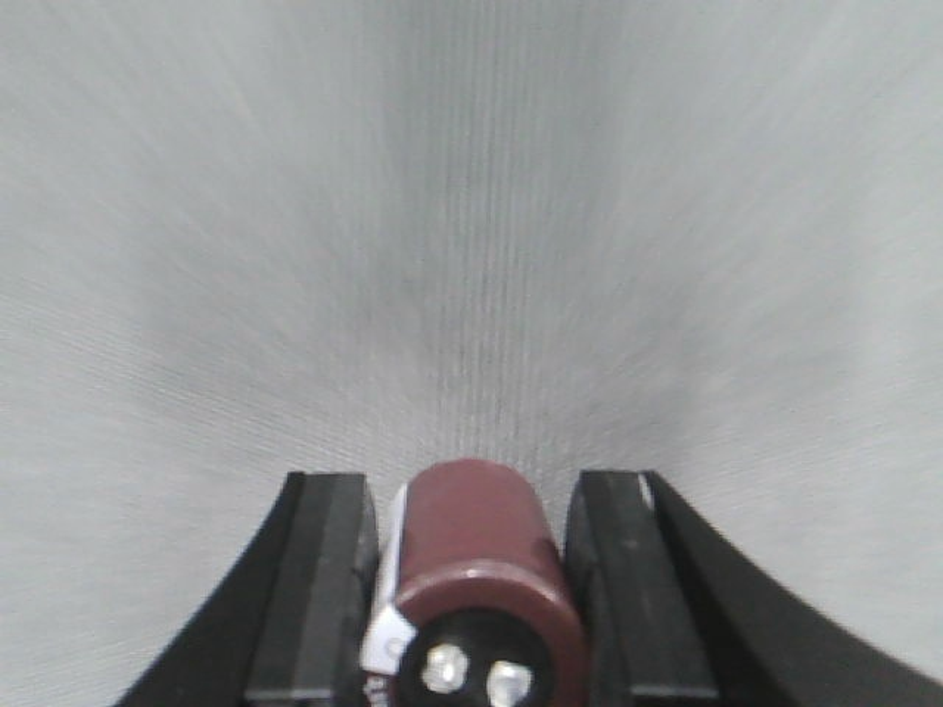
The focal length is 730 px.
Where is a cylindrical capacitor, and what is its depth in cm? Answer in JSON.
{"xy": [476, 626], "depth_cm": 8.8}
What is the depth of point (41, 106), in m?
0.172
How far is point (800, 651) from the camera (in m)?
0.068
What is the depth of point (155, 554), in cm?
18.2
